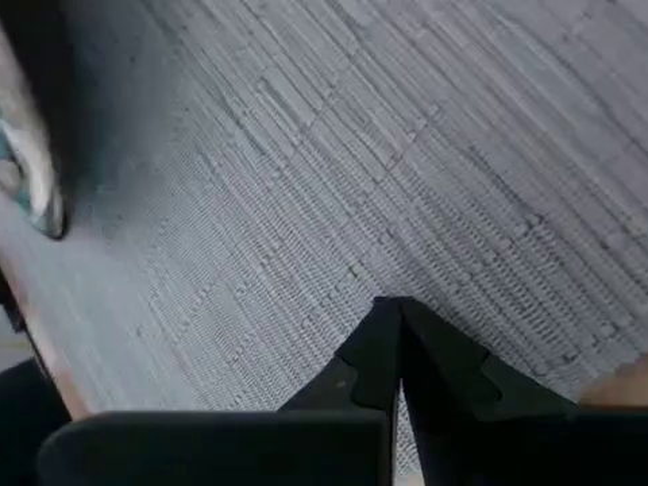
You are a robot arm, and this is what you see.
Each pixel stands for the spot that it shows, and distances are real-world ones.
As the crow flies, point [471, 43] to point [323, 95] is 0.04 metres.
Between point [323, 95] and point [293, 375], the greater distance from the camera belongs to point [293, 375].
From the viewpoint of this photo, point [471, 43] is 0.08 metres away.
